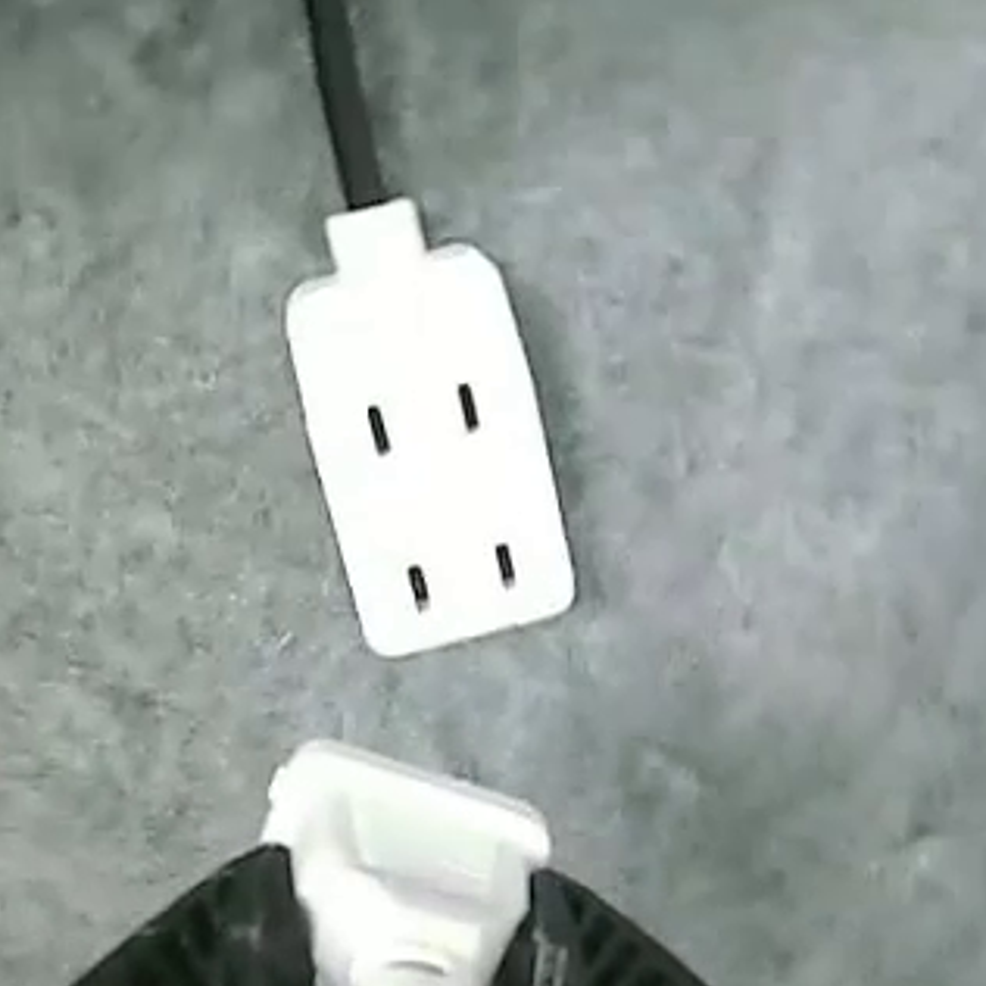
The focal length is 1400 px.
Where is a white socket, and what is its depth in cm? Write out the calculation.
Position in the image: (432, 466)
Edges: (369, 210), (479, 636)
Size in the image = √((479 - 369)² + (636 - 210)²) = 440 px
Actual size ≈ 5.8 cm
Depth = focal length × actual size / size in the image = 1400 × 5.8 / 440 = 18.5 cm
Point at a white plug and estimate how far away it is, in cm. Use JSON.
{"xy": [404, 853], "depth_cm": 12.9}
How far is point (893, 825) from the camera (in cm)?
23.4
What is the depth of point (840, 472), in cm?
21.1
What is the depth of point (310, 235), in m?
0.19
